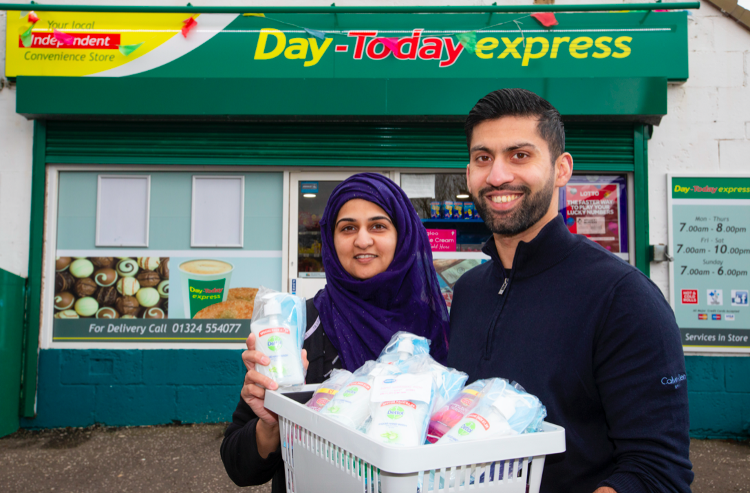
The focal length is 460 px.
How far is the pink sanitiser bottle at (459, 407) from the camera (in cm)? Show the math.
Edge pixels: (426, 435), (485, 382)
Actual size ~ 17.6 cm
Apparent size = sqrt((485 - 426)**2 + (435 - 382)**2) = 79 px
Distance from the camera = focal length * actual size / apparent size = 460 * 17.6 / 79 = 102.5 cm
